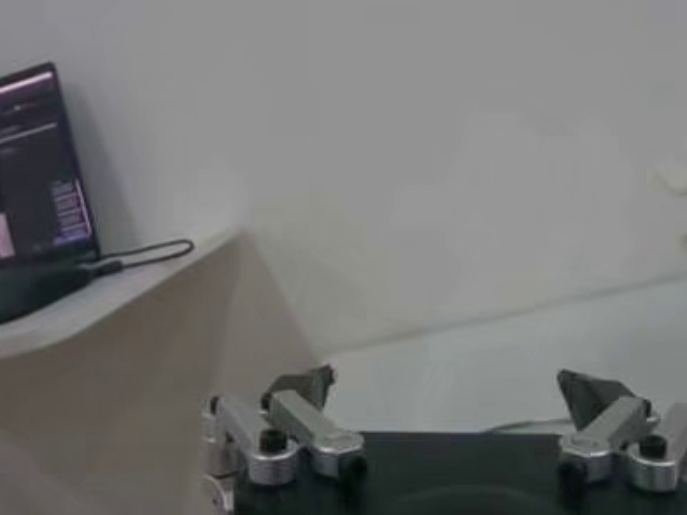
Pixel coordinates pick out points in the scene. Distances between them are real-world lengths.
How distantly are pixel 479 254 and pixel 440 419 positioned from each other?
0.238m

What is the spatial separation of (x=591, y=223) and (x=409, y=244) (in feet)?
0.744

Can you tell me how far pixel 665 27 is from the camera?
0.588 meters

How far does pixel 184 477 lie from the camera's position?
91.9 cm

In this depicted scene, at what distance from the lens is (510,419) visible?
0.511 metres

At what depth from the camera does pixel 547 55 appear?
62.9cm

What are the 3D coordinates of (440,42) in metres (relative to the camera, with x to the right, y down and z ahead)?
(0.114, -0.251, 0.657)

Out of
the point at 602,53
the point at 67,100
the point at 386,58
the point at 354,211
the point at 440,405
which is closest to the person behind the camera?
the point at 440,405

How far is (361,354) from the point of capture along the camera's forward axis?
0.755 metres

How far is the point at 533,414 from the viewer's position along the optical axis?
504 mm

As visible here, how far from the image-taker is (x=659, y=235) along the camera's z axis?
647 mm

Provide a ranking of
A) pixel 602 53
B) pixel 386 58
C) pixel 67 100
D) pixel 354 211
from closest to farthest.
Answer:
1. pixel 602 53
2. pixel 386 58
3. pixel 354 211
4. pixel 67 100

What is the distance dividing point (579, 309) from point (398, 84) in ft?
1.136

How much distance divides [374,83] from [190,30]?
23.9 centimetres

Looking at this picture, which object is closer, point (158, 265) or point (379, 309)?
point (158, 265)

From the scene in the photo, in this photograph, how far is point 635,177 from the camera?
2.093 ft

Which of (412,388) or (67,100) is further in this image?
(67,100)

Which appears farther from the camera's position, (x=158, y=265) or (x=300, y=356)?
(x=300, y=356)

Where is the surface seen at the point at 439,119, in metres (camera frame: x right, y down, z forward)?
(0.115, -0.165, 0.681)

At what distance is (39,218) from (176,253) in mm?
276

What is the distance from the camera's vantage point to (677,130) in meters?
0.612

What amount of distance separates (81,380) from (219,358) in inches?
8.90

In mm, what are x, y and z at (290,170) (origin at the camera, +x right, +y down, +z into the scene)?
(-66, -110, 746)
